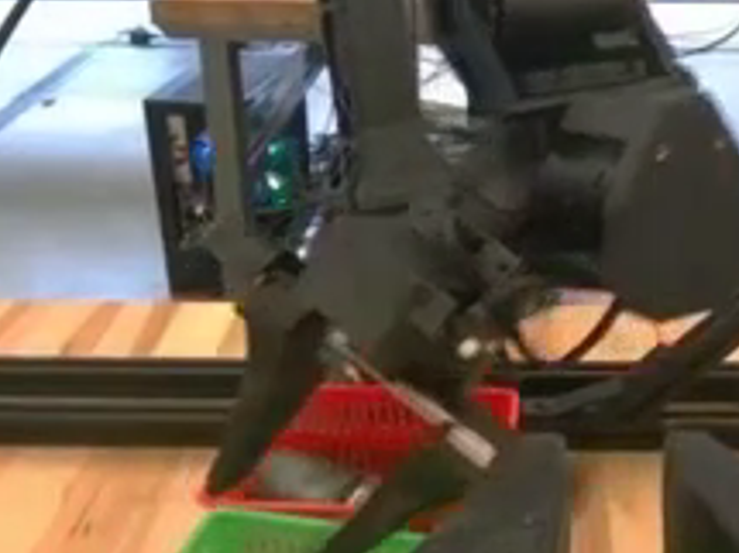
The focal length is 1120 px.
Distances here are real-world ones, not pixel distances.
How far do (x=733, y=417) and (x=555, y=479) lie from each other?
60.2 cm

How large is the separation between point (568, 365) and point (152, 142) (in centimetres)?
204.7

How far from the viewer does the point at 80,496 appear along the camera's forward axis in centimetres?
65.8

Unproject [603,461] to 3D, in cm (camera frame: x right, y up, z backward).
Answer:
(14.0, -11.0, -64.9)

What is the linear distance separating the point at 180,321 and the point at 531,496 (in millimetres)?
772

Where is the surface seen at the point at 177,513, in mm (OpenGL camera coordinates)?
(-104, -132, -637)

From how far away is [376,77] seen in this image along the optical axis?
1.856 feet

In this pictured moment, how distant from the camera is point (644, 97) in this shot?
37.7 centimetres

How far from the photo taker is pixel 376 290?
41.7cm

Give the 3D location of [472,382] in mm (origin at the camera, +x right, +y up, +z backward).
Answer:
(41, -41, -432)

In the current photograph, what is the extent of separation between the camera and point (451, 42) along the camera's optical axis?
1.390 ft

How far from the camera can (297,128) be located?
2.672 m

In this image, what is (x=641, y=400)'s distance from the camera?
2.120ft

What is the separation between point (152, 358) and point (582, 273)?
17.60 inches

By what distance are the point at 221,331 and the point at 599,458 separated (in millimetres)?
308

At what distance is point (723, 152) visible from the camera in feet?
1.198

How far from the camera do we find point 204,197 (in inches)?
103.89
